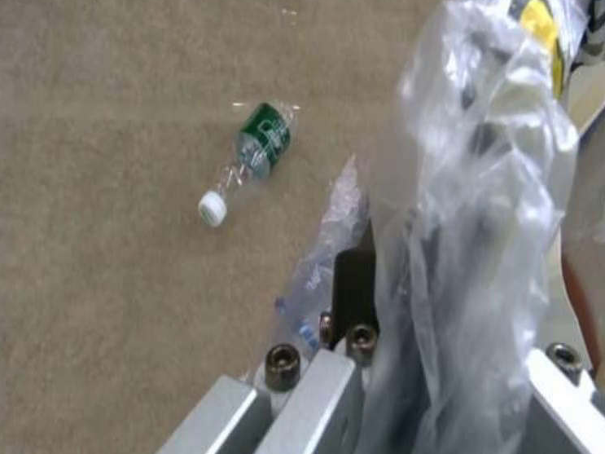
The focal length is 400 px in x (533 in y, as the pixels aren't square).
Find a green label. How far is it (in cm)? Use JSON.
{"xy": [266, 126], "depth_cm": 54.4}
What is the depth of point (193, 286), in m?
0.471
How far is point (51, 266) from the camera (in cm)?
42.2
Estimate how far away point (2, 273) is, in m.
0.405
